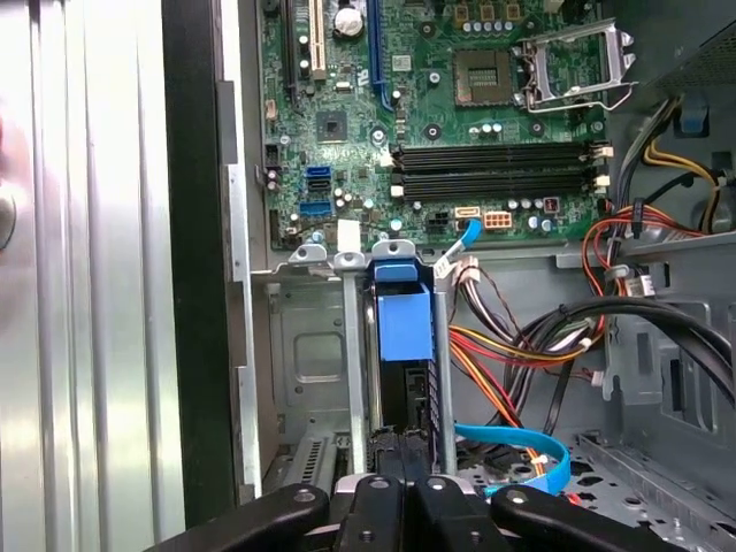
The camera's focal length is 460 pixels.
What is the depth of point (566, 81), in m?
0.333
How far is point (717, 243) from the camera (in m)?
0.227
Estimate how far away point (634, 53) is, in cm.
30.6
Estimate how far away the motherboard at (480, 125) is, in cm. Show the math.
Actual span ≈ 24.8 cm
Edges: (265, 125), (604, 125)
Apparent span = 604 - 265 = 339 px
Distance = focal length · actual span / apparent span = 460 · 24.8 / 339 = 33.7 cm
